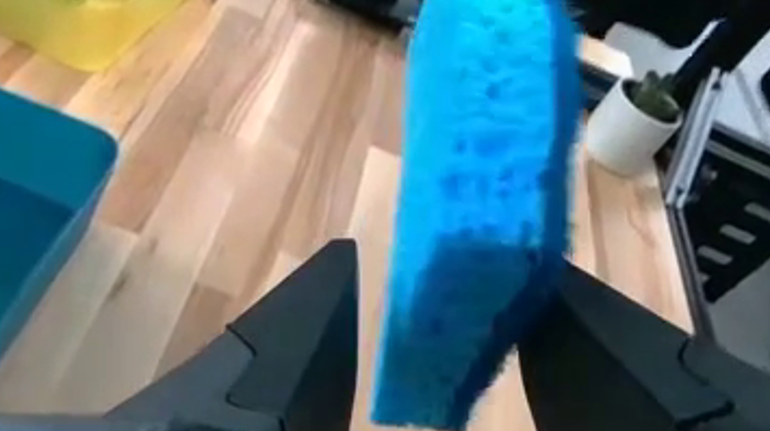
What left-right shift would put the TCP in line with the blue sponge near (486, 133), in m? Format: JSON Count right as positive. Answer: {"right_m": 0.002}
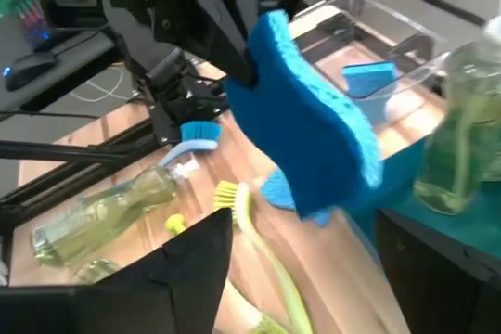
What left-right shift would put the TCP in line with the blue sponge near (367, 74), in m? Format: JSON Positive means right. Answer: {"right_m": 0.104}
